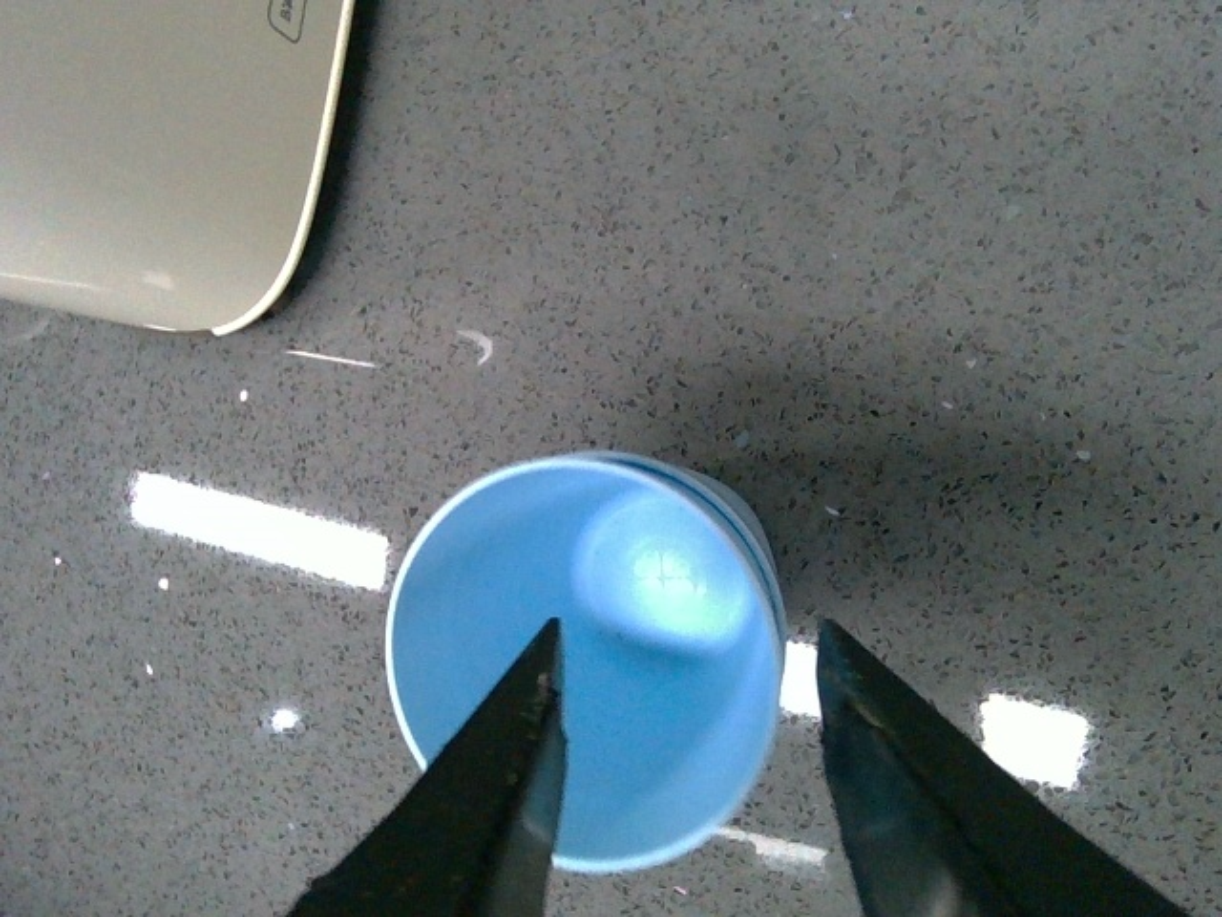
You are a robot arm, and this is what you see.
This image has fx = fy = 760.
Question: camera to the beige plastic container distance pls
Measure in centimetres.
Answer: 21.8

